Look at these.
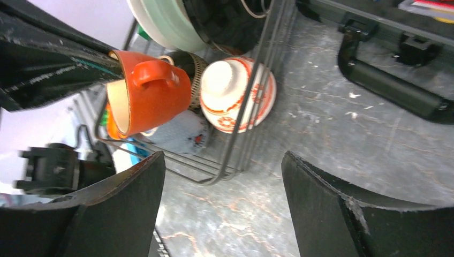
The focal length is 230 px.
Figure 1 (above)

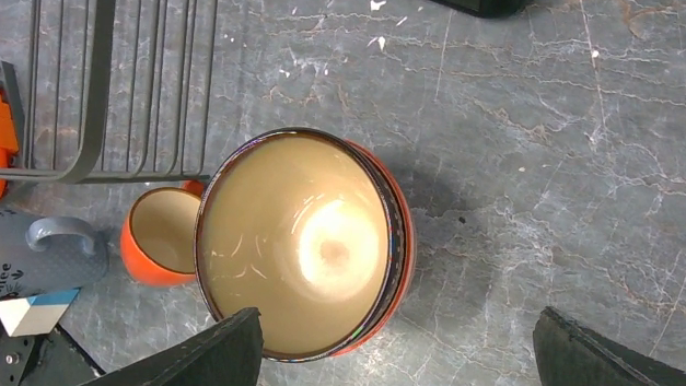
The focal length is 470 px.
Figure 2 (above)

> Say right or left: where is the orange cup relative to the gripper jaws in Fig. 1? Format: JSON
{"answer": "left"}
